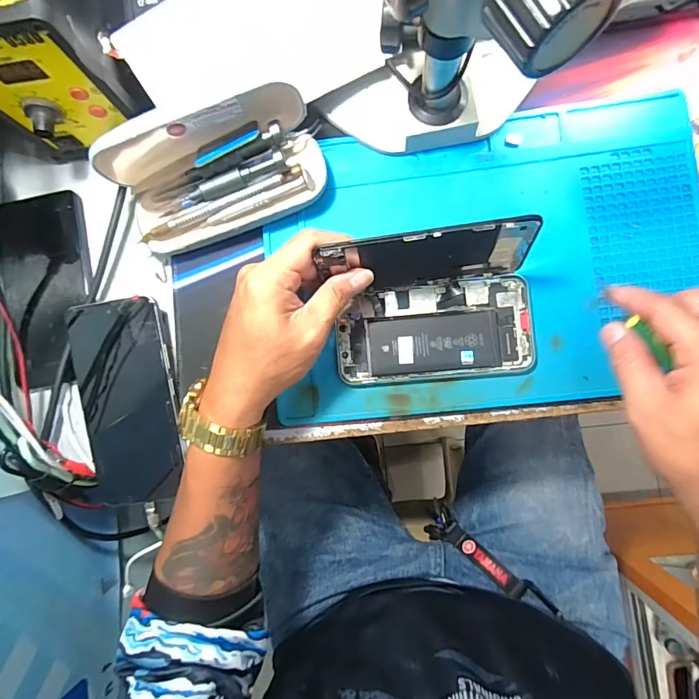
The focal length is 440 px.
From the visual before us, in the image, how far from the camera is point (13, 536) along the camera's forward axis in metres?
0.362

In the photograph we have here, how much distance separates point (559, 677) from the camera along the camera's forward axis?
0.315 meters

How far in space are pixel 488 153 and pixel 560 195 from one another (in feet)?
0.216

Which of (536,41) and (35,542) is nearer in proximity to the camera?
(536,41)

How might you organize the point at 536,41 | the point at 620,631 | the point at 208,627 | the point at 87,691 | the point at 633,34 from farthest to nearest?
1. the point at 620,631
2. the point at 87,691
3. the point at 633,34
4. the point at 208,627
5. the point at 536,41

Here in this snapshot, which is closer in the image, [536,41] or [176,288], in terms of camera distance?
[536,41]

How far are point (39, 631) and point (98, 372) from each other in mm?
223

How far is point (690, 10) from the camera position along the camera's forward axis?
34.3 cm

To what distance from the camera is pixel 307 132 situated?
346 mm

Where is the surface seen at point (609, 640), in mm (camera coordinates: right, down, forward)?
(268, 300, 454)

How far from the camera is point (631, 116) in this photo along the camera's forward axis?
0.343 meters

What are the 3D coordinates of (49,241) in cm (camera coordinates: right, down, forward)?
(-27.9, -10.0, 40.8)

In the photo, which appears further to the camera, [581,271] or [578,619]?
[578,619]

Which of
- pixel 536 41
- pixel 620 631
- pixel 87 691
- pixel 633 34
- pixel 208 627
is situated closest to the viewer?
pixel 536 41

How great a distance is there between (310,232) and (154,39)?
0.604 ft

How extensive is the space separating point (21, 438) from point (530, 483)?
47.5 centimetres

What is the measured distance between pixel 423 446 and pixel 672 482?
0.817m

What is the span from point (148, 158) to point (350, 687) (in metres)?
0.431

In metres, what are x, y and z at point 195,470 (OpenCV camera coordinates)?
(-0.107, 0.084, 0.306)

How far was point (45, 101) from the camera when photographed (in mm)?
318

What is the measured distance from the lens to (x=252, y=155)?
0.342 m

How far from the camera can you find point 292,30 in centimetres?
30.7

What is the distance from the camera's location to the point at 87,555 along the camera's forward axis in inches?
17.32
